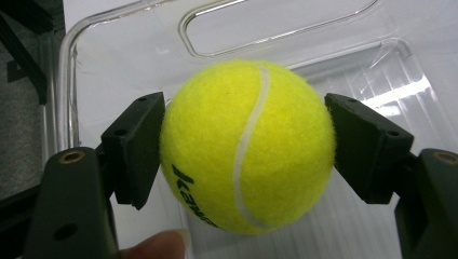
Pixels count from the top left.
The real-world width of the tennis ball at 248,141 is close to 6.5 centimeters.
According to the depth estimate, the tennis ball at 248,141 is 7.1 centimeters from the camera.
